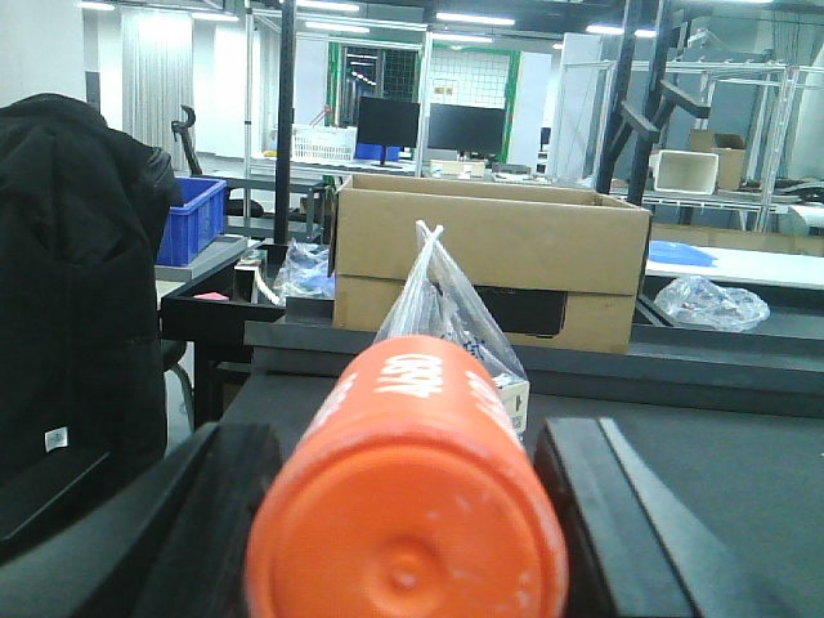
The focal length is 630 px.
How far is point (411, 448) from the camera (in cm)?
8.1
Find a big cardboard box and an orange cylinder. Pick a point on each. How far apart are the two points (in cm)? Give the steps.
Big cardboard box: at (550, 256), depth: about 92.1 cm
Orange cylinder: at (407, 509), depth: about 8.0 cm
Difference across the image: about 23.0 cm
Depth difference = 92.1 - 8.0 = 84.1 cm
Straight-line distance = sqrt(difference across the image^2 + depth difference^2) = sqrt(23.0^2 + 84.1^2) = 87.2 cm
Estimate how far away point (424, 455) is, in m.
0.081
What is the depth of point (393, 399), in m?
0.096
